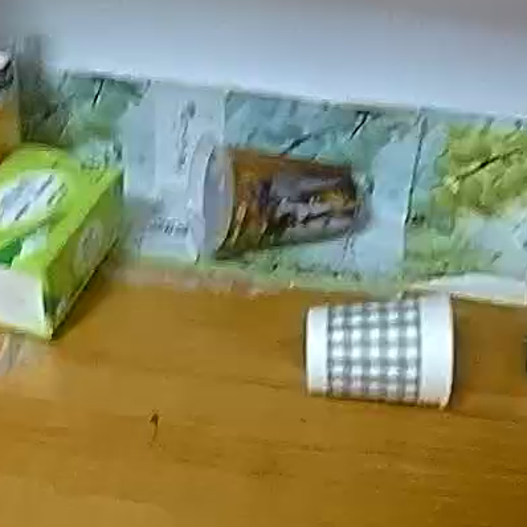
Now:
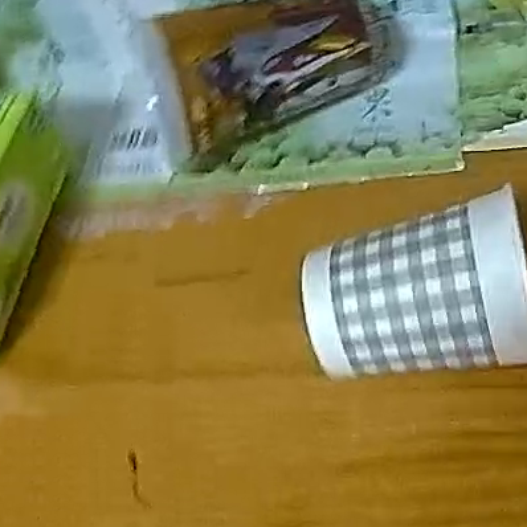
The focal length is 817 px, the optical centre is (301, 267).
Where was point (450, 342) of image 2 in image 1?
[394, 384]
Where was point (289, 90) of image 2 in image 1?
[299, 219]
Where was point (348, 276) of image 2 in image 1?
[338, 321]
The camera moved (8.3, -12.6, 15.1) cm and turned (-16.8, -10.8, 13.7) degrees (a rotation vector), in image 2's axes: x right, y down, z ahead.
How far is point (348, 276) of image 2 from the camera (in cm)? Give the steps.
Match in image 1: (338, 321)
Lens distortion: small
With the camera's turn undone = (338, 321) rotated by (16.8, 10.8, -13.7) degrees = (481, 47)
Parallax in y = 47 - 276 = -229 px
Pixels from centre = 47 - 267 = -220 px
Depth = (focal length * move down - pixels from centre * move ahead) / parallax = (817 * (-12.6) - (-220) * 15.1) / (-229) = (-10294.2 - (-3322)) / (-229) = -6972.2 / (-229) = 30.4 cm
